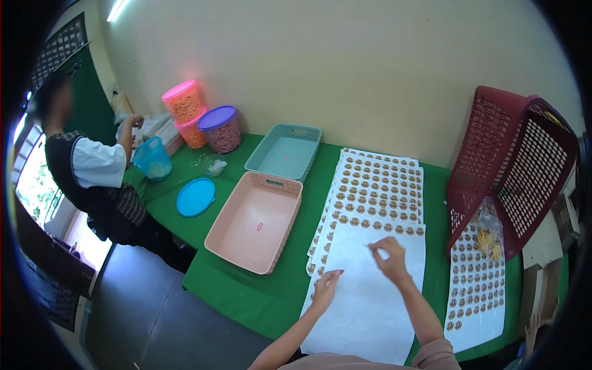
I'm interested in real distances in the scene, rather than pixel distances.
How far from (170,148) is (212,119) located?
0.460 metres

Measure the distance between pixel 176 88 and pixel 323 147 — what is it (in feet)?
2.667

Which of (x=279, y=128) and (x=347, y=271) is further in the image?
(x=279, y=128)

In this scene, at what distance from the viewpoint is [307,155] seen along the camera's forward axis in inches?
31.31

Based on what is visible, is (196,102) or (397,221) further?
(196,102)

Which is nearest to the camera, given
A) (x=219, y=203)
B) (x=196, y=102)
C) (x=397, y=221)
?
(x=397, y=221)

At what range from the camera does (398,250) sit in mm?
326

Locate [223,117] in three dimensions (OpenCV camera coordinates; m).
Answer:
(-0.360, -0.288, 0.793)

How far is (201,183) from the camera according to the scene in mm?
756

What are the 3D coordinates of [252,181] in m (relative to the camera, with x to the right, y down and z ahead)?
(-0.178, 0.009, 0.687)

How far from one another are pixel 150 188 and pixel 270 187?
2.158ft

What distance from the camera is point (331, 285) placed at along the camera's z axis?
366mm

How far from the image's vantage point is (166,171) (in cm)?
82.6

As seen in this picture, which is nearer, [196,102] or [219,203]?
[219,203]

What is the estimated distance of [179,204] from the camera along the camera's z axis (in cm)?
68.0

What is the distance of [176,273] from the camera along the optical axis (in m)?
1.144

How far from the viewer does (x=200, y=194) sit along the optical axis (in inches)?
28.21

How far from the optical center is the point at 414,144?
1.628 meters

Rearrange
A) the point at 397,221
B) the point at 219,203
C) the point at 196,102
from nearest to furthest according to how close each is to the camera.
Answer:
the point at 397,221
the point at 219,203
the point at 196,102

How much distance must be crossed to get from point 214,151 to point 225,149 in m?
0.067

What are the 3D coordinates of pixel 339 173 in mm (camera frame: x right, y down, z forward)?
(151, -21, 725)

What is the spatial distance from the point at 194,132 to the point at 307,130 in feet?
2.066

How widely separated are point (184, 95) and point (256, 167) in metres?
0.562
